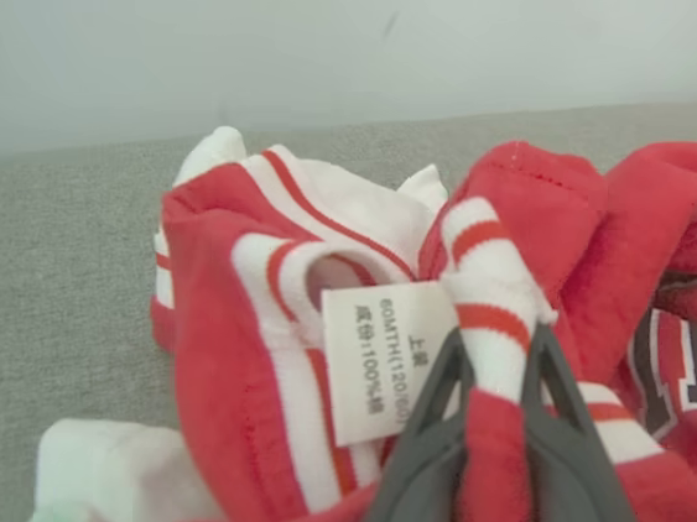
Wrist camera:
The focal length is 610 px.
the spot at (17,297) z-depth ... 22 centimeters
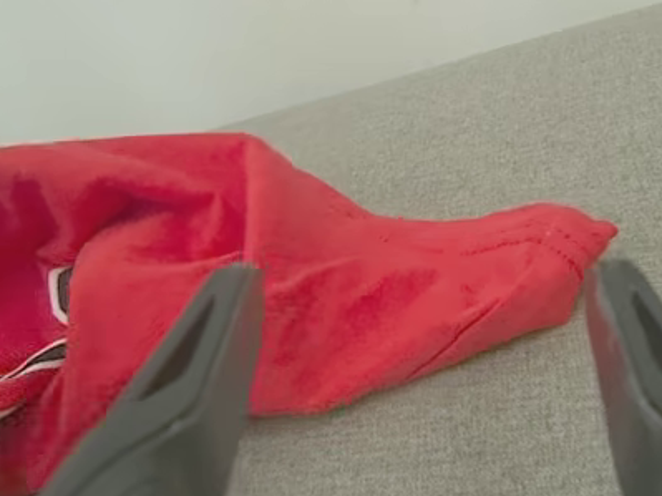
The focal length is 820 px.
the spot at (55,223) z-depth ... 28 centimeters
